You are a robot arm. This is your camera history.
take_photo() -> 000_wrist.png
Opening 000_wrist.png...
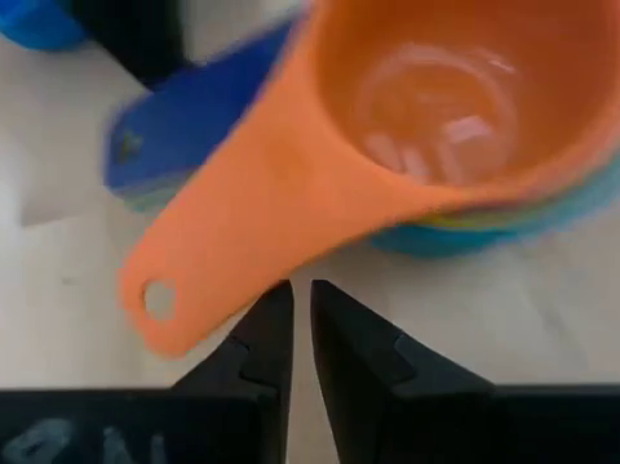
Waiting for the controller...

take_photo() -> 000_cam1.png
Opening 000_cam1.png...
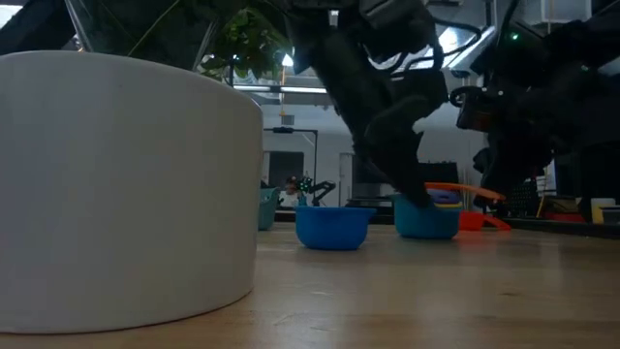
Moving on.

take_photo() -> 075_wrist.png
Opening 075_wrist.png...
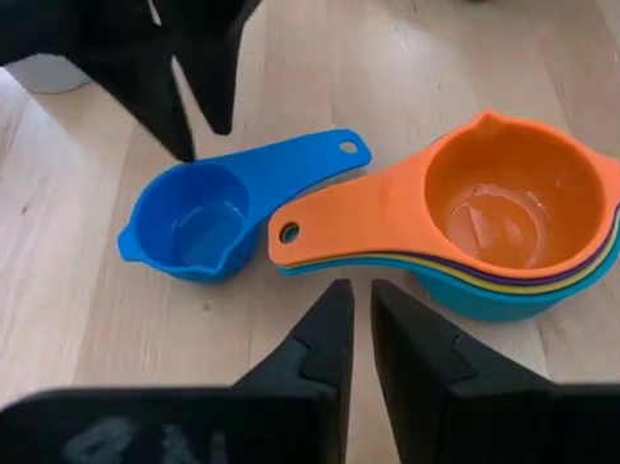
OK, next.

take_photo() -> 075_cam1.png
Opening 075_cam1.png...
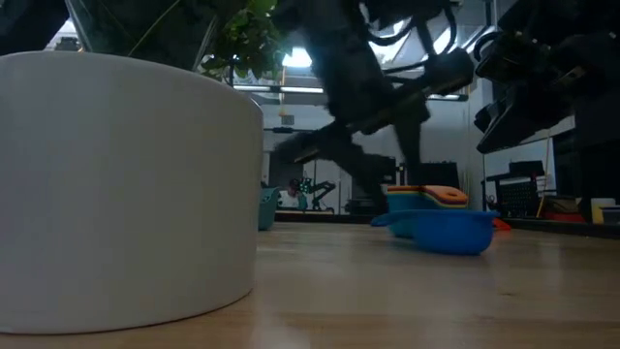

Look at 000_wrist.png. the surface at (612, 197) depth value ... 14.5 centimeters
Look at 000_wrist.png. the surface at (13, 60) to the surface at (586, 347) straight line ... 26.7 centimeters
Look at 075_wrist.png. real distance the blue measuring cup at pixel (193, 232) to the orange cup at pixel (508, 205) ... 15.4 centimeters
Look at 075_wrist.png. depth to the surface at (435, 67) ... 27.7 centimeters
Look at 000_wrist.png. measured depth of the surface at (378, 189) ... 6.9 centimeters
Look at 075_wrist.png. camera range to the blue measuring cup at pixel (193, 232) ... 22.0 centimeters
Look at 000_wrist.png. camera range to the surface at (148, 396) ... 3.3 centimeters
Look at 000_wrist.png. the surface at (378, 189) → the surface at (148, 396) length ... 4.8 centimeters
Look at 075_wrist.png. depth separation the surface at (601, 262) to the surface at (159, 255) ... 5.6 centimeters
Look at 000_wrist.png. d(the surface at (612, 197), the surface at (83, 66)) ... 21.8 centimeters
